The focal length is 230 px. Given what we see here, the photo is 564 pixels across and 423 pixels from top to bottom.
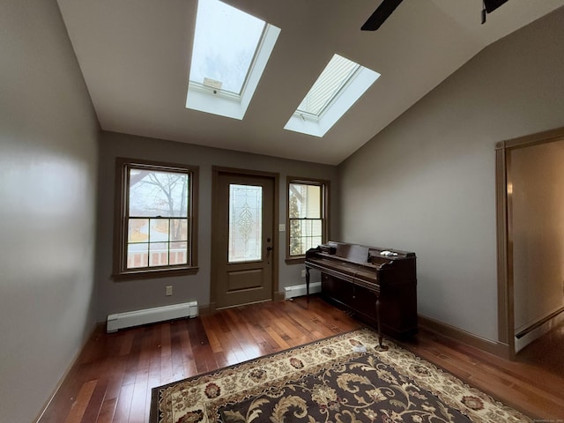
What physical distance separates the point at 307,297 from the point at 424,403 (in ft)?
7.32

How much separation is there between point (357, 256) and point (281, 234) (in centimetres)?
128

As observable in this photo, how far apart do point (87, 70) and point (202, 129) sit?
1182 millimetres

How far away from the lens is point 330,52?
2.14 metres

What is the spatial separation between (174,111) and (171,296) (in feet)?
7.65

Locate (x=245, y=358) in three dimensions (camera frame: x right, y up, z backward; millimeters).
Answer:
(-356, -1428, -2236)

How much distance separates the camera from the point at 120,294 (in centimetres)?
282

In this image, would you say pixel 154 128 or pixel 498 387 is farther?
pixel 154 128

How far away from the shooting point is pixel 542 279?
2748 mm

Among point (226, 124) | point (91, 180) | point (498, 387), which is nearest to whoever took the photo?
point (498, 387)

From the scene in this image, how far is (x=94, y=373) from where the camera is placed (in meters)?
2.00

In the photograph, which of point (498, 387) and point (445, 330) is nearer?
point (498, 387)

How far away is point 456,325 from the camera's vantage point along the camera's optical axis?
2.59 metres

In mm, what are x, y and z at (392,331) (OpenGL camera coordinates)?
(1264, -1375, -2627)

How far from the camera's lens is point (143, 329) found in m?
2.82

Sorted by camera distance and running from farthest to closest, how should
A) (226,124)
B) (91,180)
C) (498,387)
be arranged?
(226,124)
(91,180)
(498,387)

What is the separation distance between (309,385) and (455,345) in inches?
69.3

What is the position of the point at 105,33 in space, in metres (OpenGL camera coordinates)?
(-1.36, 1.37, -1.77)

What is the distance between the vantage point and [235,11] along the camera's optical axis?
2.03 m

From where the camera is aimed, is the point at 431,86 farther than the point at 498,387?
Yes

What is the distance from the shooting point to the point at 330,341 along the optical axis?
254 cm

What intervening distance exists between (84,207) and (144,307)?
144 cm

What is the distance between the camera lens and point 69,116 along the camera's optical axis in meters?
1.80
